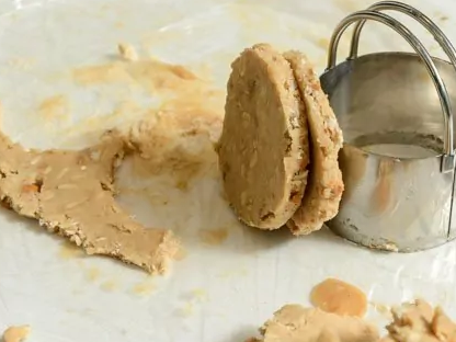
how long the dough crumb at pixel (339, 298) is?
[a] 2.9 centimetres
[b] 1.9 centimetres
[b]
